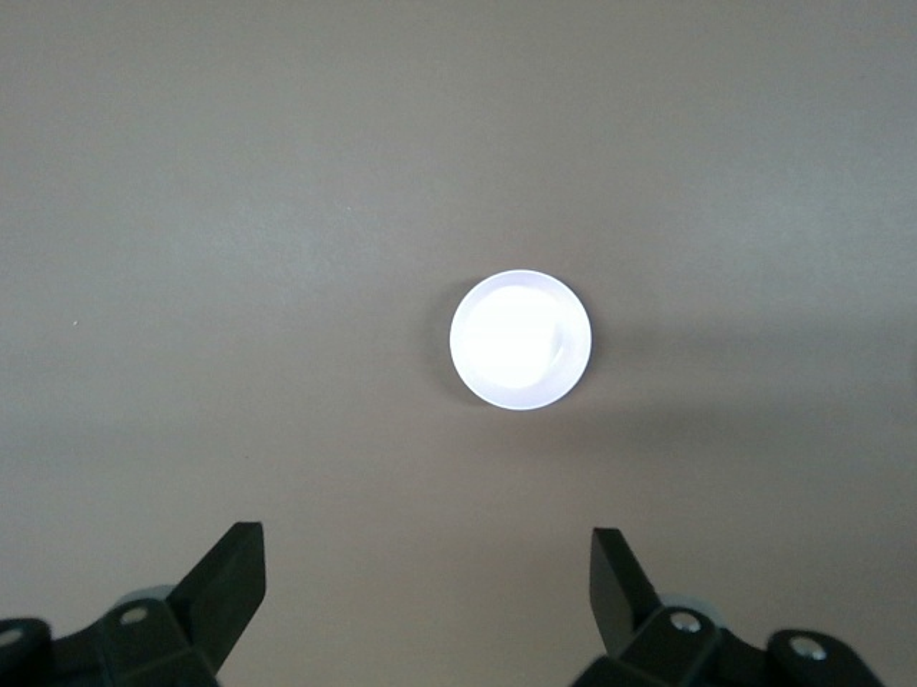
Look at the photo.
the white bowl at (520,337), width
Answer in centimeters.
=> 12.1
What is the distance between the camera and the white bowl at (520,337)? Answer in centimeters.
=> 50.8
